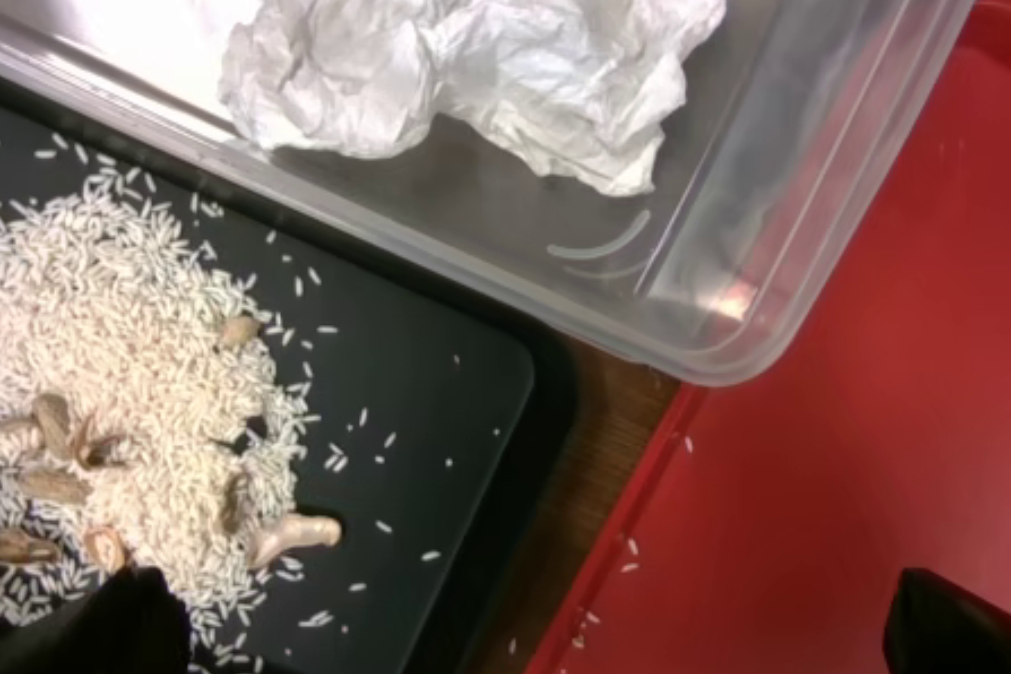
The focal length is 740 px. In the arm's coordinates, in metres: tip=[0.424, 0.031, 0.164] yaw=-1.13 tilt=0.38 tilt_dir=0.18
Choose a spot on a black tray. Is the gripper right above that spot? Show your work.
Black tray: pixel (437, 360)
Going straight down, the gripper lands at: (486, 399)
Error right in the picture ≈ -0.018 m
Error up in the picture ≈ 0.014 m
Picture right, in the arm's axes = (cos(yaw), sin(yaw)) = (cos(-1.13), sin(-1.13)) = (0.427, -0.904)
Picture up, in the arm's axes = (-sin(yaw), cos(yaw)) = (0.904, 0.427)
Move = error right × picture right + error up × picture up = -0.018 × (0.427, -0.904) + 0.014 × (0.904, 0.427) = (0.005, 0.022) m
Goal = tip + move = (0.424, 0.031) + (0.005, 0.022) = (0.429, 0.053) m
Distance to move = √(0.005² + 0.022²) = 0.023 m
Lined up (within 0.02 m)? 0.023 ≥ 0.02, so no
